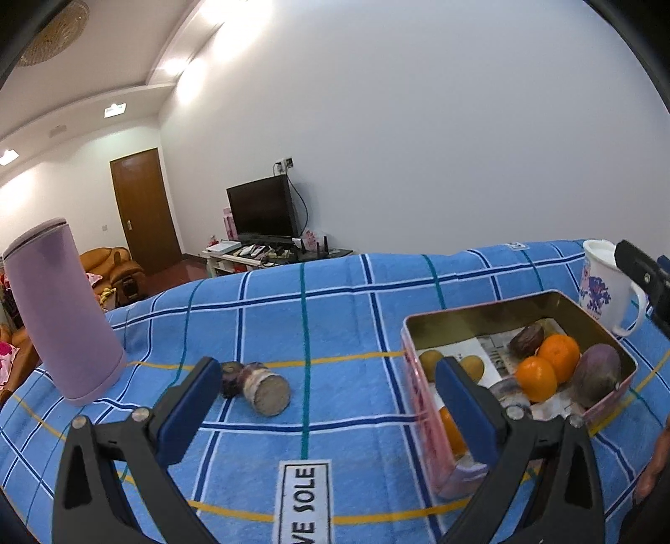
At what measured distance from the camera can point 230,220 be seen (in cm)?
229.0

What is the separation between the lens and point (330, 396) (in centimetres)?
21.0

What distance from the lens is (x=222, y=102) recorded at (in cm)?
183.4

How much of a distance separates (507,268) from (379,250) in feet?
4.08

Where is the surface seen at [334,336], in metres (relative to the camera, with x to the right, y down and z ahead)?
(0.007, 0.053, 0.270)

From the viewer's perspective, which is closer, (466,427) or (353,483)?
(466,427)

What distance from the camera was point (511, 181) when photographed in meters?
0.86

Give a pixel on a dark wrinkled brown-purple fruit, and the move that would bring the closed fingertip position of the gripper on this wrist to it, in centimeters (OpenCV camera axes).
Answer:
(527, 339), offset (18.4, 1.4, 4.9)

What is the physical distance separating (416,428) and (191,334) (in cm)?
27.2

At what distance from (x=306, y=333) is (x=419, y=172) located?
117.4 cm

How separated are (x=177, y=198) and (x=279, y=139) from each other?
2673mm

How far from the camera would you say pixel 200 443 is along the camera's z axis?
0.17 m

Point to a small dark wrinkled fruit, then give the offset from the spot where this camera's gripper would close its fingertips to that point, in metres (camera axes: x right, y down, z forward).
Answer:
(231, 376), offset (-0.088, 0.048, 0.083)

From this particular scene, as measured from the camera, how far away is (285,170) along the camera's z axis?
1672mm

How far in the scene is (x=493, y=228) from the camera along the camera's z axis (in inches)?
39.72

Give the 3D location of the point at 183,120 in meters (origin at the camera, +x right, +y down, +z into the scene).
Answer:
(-1.887, -2.175, 2.427)

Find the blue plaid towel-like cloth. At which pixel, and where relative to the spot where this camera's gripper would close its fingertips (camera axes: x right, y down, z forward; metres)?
(335,293), offset (0.008, -0.027, 0.165)

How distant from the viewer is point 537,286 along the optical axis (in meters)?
0.25

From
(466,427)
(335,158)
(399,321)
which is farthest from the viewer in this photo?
(335,158)

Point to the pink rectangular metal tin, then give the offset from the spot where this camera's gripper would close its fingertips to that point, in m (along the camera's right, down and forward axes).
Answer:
(414, 368), offset (0.064, 0.026, 0.045)

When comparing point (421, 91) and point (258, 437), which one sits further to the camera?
point (421, 91)

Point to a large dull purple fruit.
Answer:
(597, 374)
